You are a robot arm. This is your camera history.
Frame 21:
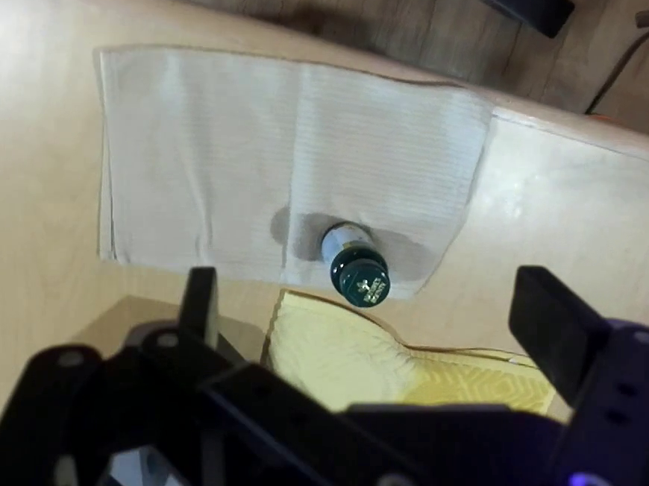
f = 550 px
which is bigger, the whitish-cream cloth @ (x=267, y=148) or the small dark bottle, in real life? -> whitish-cream cloth
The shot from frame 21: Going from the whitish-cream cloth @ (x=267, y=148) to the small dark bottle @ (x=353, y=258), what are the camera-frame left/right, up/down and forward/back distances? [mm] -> right: 73, down: 101, back: 55
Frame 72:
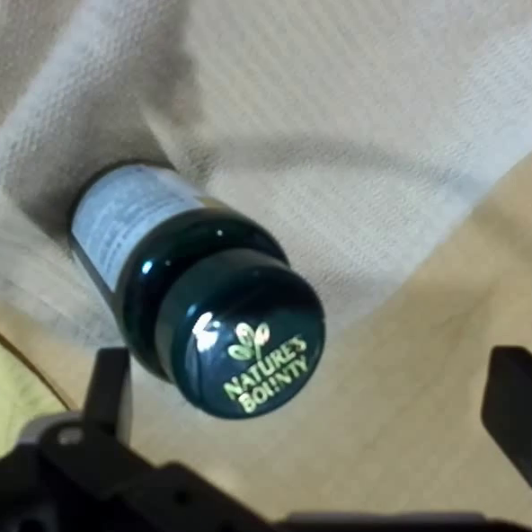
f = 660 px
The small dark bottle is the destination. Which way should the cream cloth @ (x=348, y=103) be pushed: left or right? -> left
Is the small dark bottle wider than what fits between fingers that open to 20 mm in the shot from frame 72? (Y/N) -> Y
